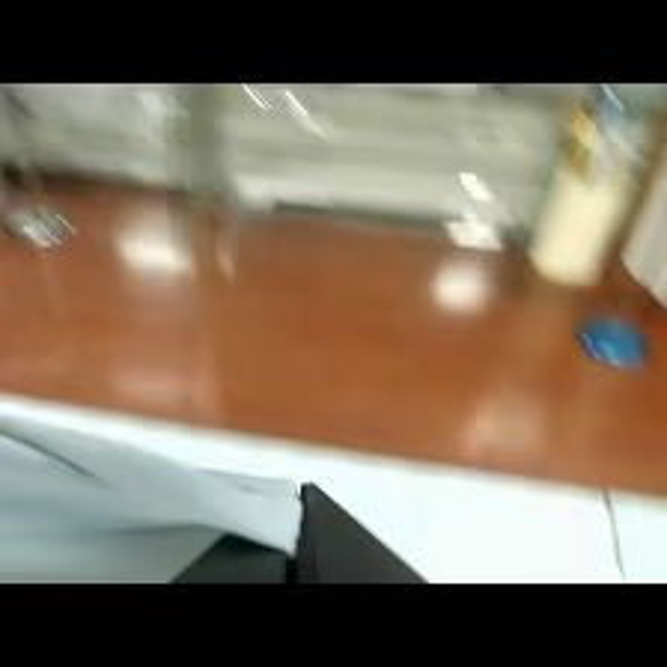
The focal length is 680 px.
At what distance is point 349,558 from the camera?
142 mm
